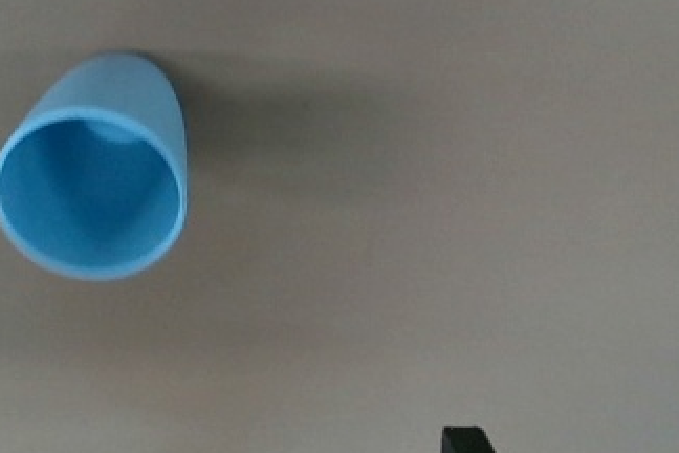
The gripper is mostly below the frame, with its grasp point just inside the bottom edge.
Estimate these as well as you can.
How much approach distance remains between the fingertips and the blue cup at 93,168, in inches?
It's 10.3 inches.

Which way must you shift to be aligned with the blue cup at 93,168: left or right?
Left, judging by the image.

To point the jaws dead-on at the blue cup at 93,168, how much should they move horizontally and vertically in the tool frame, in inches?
It's 2.9 inches left and 0.9 inches up.

